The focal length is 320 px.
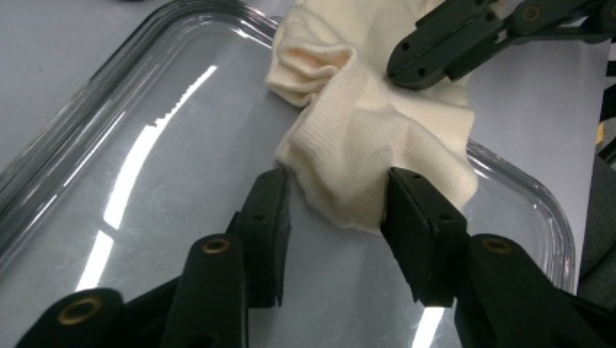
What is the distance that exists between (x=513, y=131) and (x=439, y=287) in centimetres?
12.8

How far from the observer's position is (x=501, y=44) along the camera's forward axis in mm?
107

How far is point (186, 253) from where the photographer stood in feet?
0.33

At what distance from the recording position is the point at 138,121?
107mm

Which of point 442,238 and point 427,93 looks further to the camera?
point 427,93

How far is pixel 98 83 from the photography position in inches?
4.17

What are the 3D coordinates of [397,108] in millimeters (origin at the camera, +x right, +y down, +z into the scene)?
(30, -22, 105)

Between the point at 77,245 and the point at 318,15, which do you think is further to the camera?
the point at 318,15

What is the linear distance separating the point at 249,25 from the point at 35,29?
7.3 centimetres

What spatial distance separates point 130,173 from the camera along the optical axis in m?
0.10

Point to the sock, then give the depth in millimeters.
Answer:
(363,137), 91 millimeters

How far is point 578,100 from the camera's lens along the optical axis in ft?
0.58

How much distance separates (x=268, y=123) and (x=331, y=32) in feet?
0.13

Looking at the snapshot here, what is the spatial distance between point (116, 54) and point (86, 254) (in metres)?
0.07

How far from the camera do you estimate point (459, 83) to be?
0.420 feet

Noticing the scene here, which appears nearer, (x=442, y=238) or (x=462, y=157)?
(x=442, y=238)

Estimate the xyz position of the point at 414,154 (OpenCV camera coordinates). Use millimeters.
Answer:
(33, -6, 97)

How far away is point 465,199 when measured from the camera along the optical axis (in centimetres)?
9.6
